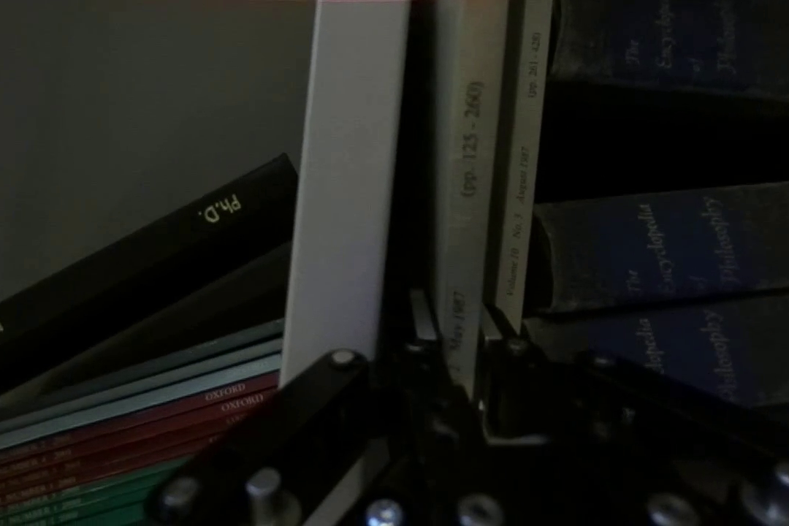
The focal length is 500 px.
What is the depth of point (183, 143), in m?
0.417
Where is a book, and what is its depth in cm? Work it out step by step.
Position in the image: (713, 242)
Edges: (669, 192), (679, 299)
Size in pixels = √((679 − 669)² + (299 − 192)²) = 107 px
Physical size ≈ 4.5 cm
Distance = focal length × physical size / size in pixels = 500 × 4.5 / 107 = 21.0 cm
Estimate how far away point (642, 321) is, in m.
0.205
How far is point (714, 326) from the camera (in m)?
0.206
